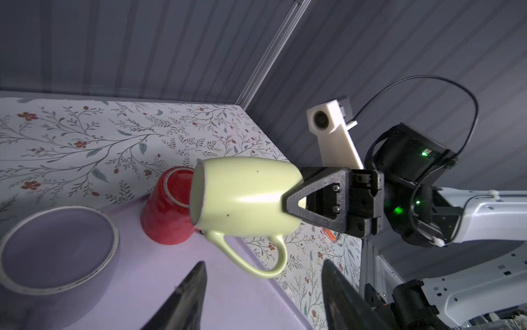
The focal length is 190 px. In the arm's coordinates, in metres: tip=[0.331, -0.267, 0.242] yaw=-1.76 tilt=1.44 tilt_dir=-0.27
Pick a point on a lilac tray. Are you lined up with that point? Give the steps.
Lilac tray: pixel (247, 301)
Spot straight below the gripper: below the image
Offset right in the image ≈ 0.115 m
Offset up in the image ≈ 0.080 m
Image right, in the arm's axes = (cos(yaw), sin(yaw)) = (cos(-1.76), sin(-1.76)) = (-0.188, -0.982)
Image up, in the arm's axes = (-sin(yaw), cos(yaw)) = (0.982, -0.188)
Move = offset right × image right + offset up × image up = 0.115 × (-0.188, -0.982) + 0.080 × (0.982, -0.188) = (0.057, -0.128) m
New position = tip + move = (0.331, -0.267) + (0.057, -0.128) = (0.388, -0.395) m
Distance to move = √(0.057² + (-0.128)²) = 0.140 m
Lined up (within 0.02 m)? 0.140 ≥ 0.02, so no
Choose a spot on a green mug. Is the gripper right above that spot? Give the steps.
Green mug: pixel (238, 189)
Spot straight below the gripper: below the image
Offset right in the image ≈ -0.010 m
Offset up in the image ≈ 0.072 m
Image right, in the arm's axes = (cos(yaw), sin(yaw)) = (cos(-1.76), sin(-1.76)) = (-0.188, -0.982)
Image up, in the arm's axes = (-sin(yaw), cos(yaw)) = (0.982, -0.188)
Move = offset right × image right + offset up × image up = -0.010 × (-0.188, -0.982) + 0.072 × (0.982, -0.188) = (0.073, -0.004) m
New position = tip + move = (0.331, -0.267) + (0.073, -0.004) = (0.404, -0.271) m
Distance to move = √(0.073² + (-0.004)²) = 0.073 m
Lined up (within 0.02 m)? 0.073 ≥ 0.02, so no
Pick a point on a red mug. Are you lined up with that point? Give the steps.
Red mug: pixel (167, 226)
Spot straight below the gripper: below the image
Offset right in the image ≈ -0.049 m
Offset up in the image ≈ 0.121 m
Image right, in the arm's axes = (cos(yaw), sin(yaw)) = (cos(-1.76), sin(-1.76)) = (-0.188, -0.982)
Image up, in the arm's axes = (-sin(yaw), cos(yaw)) = (0.982, -0.188)
Move = offset right × image right + offset up × image up = -0.049 × (-0.188, -0.982) + 0.121 × (0.982, -0.188) = (0.128, 0.025) m
New position = tip + move = (0.331, -0.267) + (0.128, 0.025) = (0.459, -0.242) m
Distance to move = √(0.128² + 0.025²) = 0.130 m
Lined up (within 0.02 m)? 0.130 ≥ 0.02, so no
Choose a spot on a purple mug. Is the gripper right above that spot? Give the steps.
Purple mug: pixel (59, 250)
Spot straight below the gripper: below the image
Offset right in the image ≈ -0.119 m
Offset up in the image ≈ 0.044 m
Image right, in the arm's axes = (cos(yaw), sin(yaw)) = (cos(-1.76), sin(-1.76)) = (-0.188, -0.982)
Image up, in the arm's axes = (-sin(yaw), cos(yaw)) = (0.982, -0.188)
Move = offset right × image right + offset up × image up = -0.119 × (-0.188, -0.982) + 0.044 × (0.982, -0.188) = (0.066, 0.109) m
New position = tip + move = (0.331, -0.267) + (0.066, 0.109) = (0.397, -0.158) m
Distance to move = √(0.066² + 0.109²) = 0.127 m
Lined up (within 0.02 m)? 0.127 ≥ 0.02, so no
